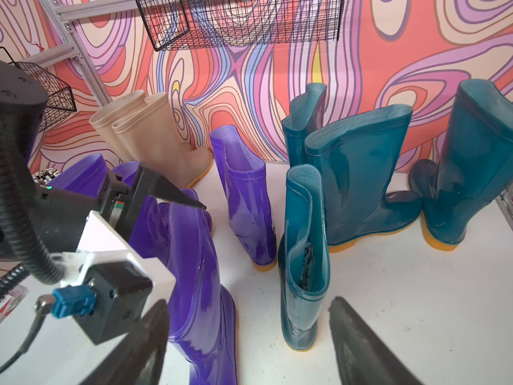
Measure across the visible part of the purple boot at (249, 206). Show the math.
True span: about 28.8 cm
Opposite edges: (231, 125), (264, 270)
Span in pixels = sqrt((264 - 231)^2 + (270 - 125)^2) = 149 px
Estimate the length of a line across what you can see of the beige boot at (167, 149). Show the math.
True span: about 26.1 cm
Opposite edges: (137, 110), (193, 183)
Span in pixels = sqrt((193 - 137)^2 + (183 - 110)^2) = 92 px
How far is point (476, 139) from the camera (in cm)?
35.1
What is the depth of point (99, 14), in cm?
64.4
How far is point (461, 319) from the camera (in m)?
0.393
